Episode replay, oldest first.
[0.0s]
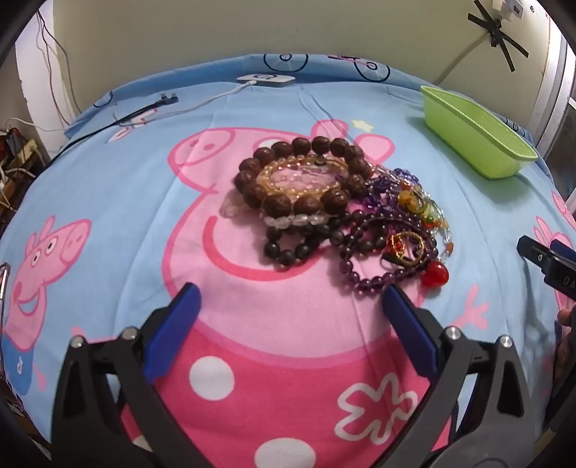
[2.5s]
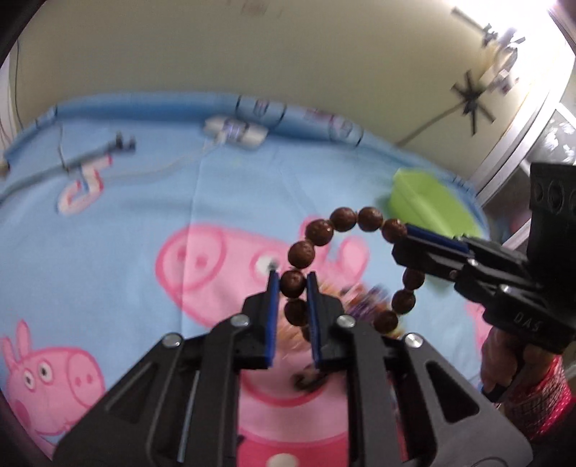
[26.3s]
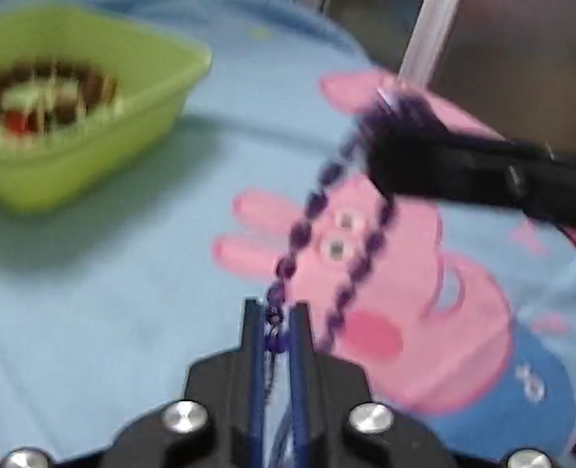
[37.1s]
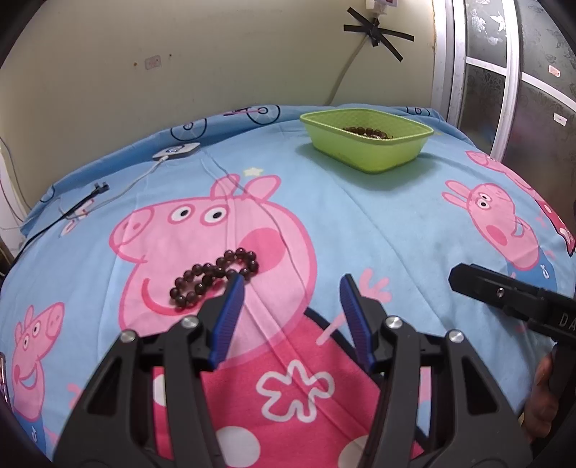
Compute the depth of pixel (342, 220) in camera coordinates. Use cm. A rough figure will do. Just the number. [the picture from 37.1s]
20
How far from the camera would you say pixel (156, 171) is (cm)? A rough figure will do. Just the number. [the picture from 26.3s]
29
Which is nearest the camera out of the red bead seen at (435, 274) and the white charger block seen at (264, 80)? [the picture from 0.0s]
red bead
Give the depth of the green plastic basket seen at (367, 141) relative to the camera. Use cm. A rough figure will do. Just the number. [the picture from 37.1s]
23
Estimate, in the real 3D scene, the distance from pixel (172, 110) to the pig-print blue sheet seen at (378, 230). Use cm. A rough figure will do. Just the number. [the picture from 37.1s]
44
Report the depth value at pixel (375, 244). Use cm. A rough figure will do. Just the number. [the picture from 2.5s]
24
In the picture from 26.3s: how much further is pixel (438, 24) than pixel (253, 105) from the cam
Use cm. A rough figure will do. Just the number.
15
